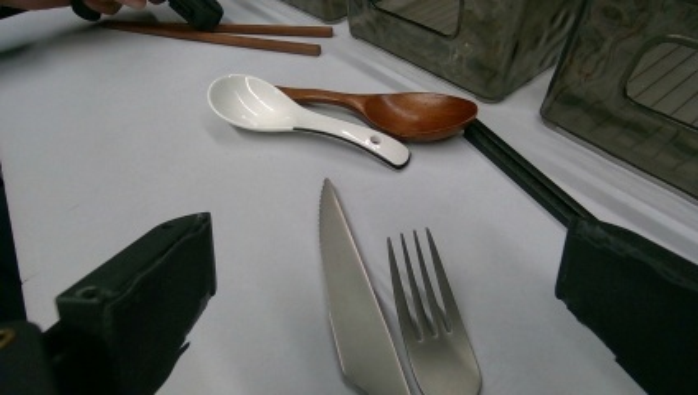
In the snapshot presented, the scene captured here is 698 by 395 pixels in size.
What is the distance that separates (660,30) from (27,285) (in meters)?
0.300

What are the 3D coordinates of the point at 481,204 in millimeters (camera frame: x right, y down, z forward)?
(65, 4, 174)

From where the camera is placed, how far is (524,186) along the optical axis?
0.583 ft

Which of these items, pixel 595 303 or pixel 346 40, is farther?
pixel 346 40

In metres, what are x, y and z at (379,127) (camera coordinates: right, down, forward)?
(0.018, -0.040, 0.205)

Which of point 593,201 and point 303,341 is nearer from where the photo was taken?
point 303,341

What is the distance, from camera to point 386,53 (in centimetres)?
27.5

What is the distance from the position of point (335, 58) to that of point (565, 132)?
17.1cm

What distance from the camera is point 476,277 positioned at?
5.91 inches

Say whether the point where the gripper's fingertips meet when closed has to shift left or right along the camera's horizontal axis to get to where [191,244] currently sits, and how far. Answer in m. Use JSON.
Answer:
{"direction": "left", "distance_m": 0.041}

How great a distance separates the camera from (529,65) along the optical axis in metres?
0.218

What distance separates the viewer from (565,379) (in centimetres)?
12.2

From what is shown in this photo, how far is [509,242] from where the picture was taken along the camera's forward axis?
0.159 meters

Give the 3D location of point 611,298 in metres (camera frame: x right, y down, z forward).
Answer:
(0.053, 0.020, 0.071)

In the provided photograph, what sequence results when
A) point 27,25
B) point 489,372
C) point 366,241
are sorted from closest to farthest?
1. point 489,372
2. point 366,241
3. point 27,25

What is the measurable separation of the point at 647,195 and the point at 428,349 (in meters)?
0.131

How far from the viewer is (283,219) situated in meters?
0.180

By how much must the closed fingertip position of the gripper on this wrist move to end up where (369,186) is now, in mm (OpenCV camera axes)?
(2, -12, 76)

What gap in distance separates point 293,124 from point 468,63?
112mm

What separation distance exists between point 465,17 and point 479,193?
0.339 feet

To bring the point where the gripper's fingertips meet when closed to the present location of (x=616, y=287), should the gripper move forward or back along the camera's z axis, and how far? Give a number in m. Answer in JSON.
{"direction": "back", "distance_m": 0.042}

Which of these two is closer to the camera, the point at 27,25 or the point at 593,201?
the point at 593,201

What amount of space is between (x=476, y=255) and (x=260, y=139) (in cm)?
14.4

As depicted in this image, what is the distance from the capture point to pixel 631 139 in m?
0.170

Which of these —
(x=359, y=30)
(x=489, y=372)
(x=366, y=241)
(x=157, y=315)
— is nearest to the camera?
(x=157, y=315)

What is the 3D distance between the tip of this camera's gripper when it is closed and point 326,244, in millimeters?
58

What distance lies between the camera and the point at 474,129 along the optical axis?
20.4cm
